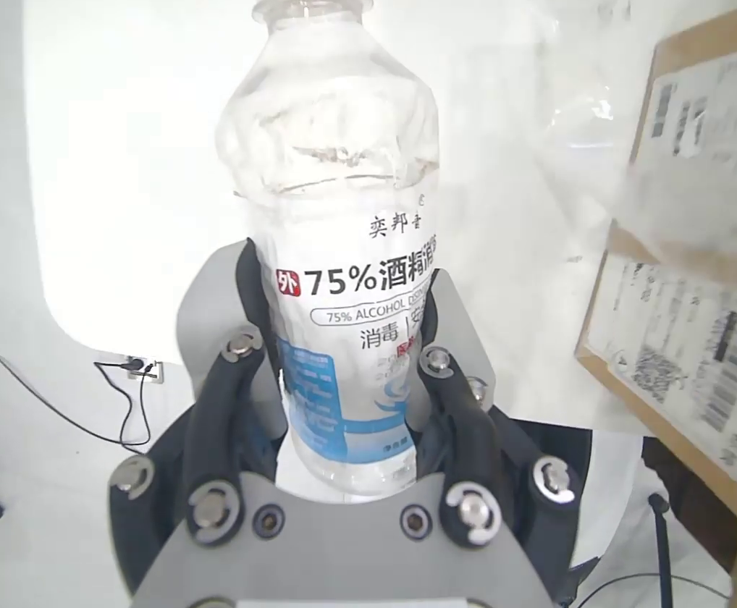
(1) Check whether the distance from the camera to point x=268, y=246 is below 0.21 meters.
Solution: yes
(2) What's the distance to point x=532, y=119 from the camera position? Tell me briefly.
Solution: Point x=532, y=119 appears at a camera distance of 0.23 meters.
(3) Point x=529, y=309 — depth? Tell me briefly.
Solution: The image puts point x=529, y=309 at a depth of 0.28 meters.
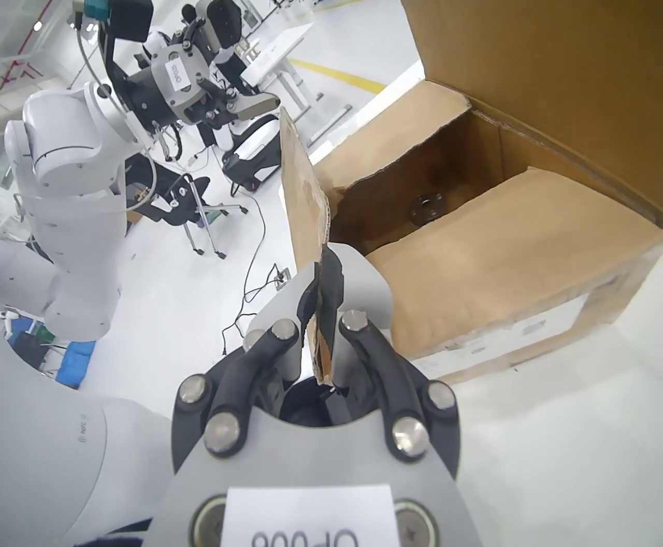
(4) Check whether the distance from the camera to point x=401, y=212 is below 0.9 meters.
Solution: yes
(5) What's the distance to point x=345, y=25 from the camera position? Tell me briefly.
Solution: Point x=345, y=25 appears at a camera distance of 3.17 meters.
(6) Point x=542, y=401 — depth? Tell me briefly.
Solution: The image puts point x=542, y=401 at a depth of 0.22 meters.
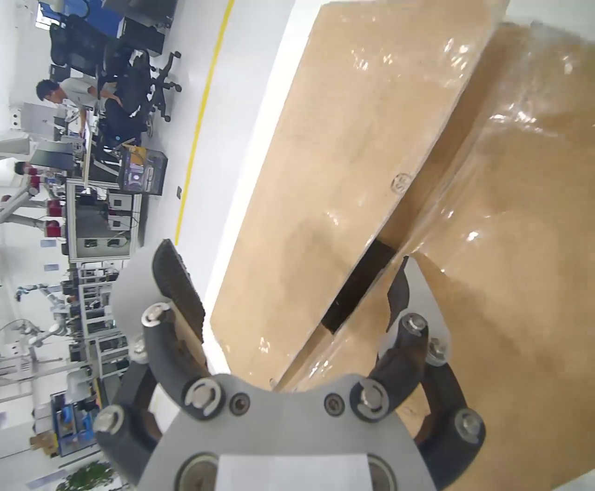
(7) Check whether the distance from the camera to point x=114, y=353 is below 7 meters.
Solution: yes
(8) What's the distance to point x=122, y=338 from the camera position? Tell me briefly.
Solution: Point x=122, y=338 appears at a camera distance of 4.17 meters.
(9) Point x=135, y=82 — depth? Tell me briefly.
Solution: The image puts point x=135, y=82 at a depth of 2.10 meters.
